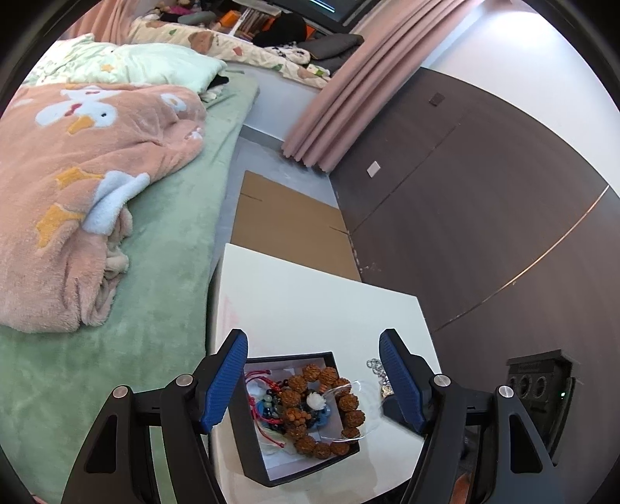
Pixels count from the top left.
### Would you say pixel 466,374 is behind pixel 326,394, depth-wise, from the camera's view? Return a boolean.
true

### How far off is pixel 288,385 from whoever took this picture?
about 22.6 centimetres

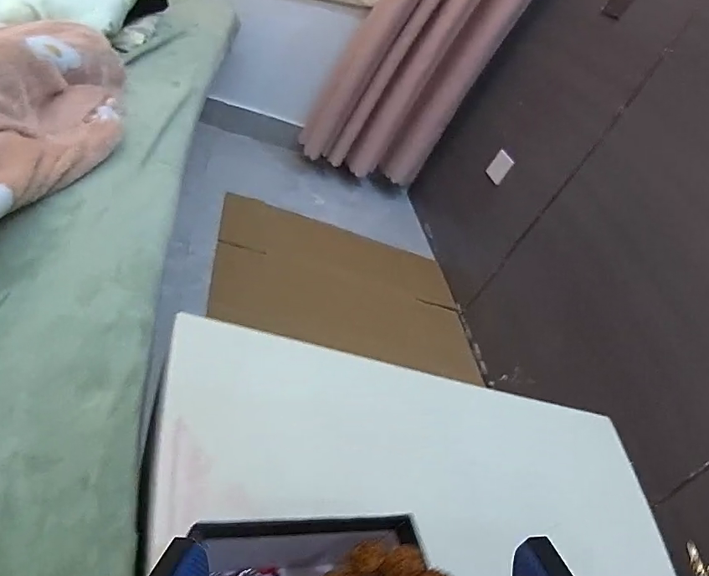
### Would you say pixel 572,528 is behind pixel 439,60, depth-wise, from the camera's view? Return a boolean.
false

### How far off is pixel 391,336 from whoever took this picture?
about 119.5 centimetres

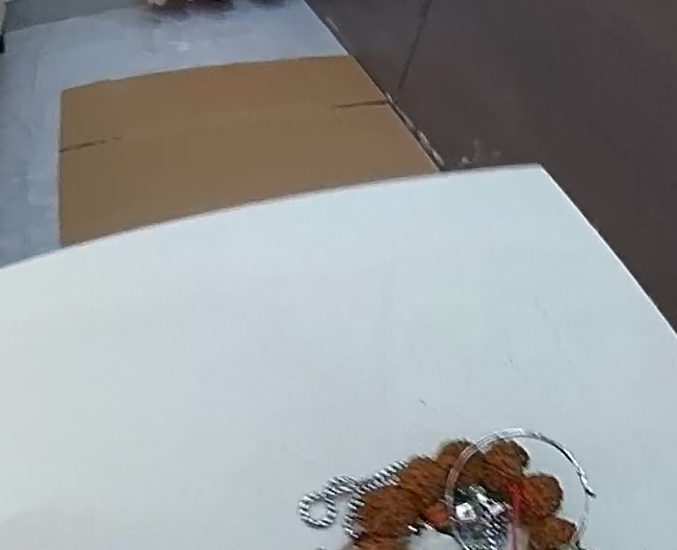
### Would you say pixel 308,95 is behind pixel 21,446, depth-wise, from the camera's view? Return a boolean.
true

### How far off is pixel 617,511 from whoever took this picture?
about 20.5 centimetres

